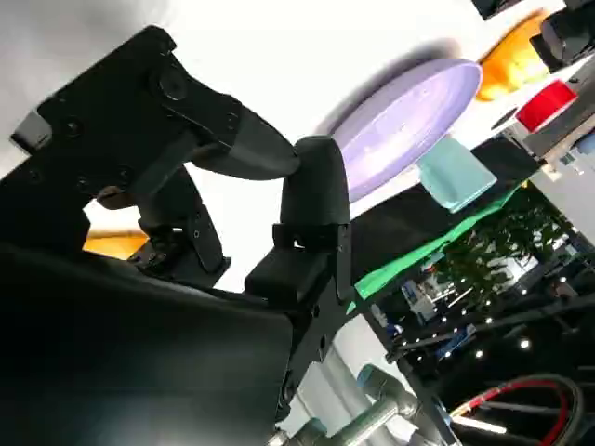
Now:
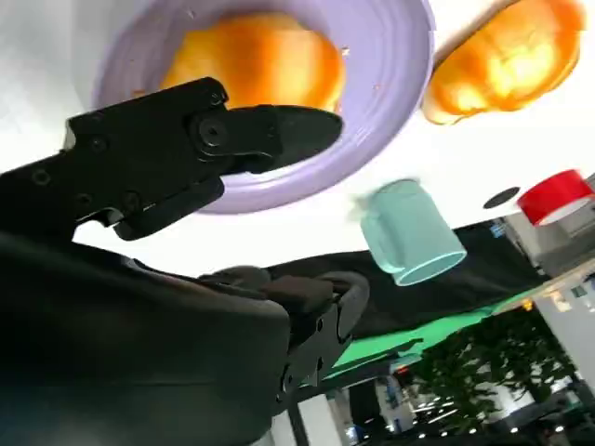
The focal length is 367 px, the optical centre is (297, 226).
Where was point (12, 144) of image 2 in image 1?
[246, 208]
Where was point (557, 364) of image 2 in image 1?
[554, 226]
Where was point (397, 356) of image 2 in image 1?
[427, 259]
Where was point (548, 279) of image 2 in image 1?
[544, 161]
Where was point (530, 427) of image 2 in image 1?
[538, 285]
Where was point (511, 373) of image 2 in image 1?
[516, 244]
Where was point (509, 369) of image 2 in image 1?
[513, 241]
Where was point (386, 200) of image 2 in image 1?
[432, 156]
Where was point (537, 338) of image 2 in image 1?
[534, 207]
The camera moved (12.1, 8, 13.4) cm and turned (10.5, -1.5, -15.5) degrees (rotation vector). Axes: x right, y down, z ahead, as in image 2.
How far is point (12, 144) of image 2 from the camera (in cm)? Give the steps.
Match in image 1: (246, 208)
Lens distortion: small
Without the rotation = (246, 208) rotated by (-10.5, 1.5, 15.5) degrees = (253, 263)
Parallax in x = 253 - 12 = 241 px
Pixels from centre = 253 - 297 = -44 px
Depth = (focal length × move right - pixels from centre × move ahead) / parallax = (367 × 12.1 - (-44) × 13.4) / 241 = (4440.7 - (-589.6)) / 241 = 5030.3 / 241 = 20.9 cm
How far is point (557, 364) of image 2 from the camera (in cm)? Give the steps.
Match in image 1: (554, 226)
Lens distortion: small
Without the rotation = (554, 226) rotated by (-10.5, 1.5, 15.5) degrees = (559, 368)
Parallax in y = 368 - 364 = 4 px, too small to triangulate
Depth ≈ 345.9 cm
